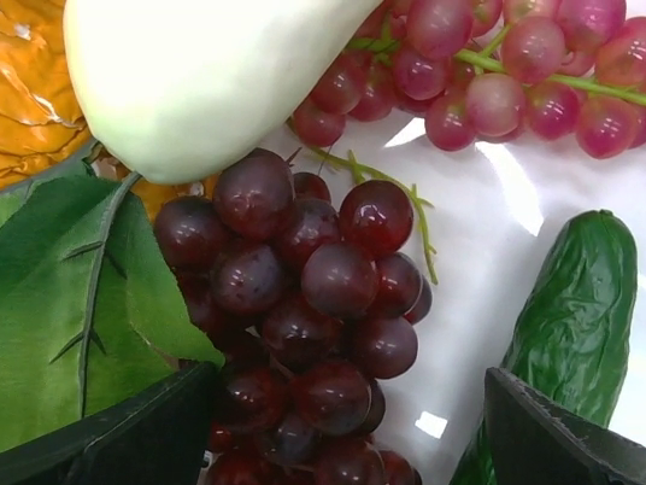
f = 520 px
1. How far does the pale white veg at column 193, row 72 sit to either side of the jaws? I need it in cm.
left by 2.9 cm
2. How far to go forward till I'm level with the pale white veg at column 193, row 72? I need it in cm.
~2.1 cm
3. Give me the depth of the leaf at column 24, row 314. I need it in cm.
~11.4 cm
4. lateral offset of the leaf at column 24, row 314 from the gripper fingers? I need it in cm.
left by 7.0 cm
